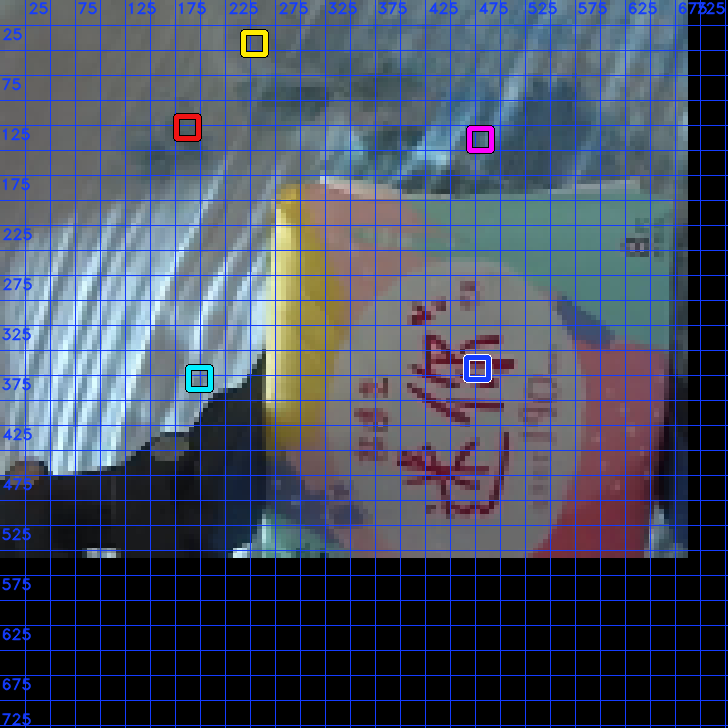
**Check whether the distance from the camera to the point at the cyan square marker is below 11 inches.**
Yes.

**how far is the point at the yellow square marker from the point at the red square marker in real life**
They're about 1.3 inches apart.

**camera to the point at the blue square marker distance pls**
3.5 inches or so.

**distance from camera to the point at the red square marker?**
About 6.2 inches.

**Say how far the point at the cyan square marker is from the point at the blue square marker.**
It's about 3.5 inches.

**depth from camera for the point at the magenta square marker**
Its depth is about 5.3 inches.

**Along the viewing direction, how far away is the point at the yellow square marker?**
Maybe 6.1 inches.

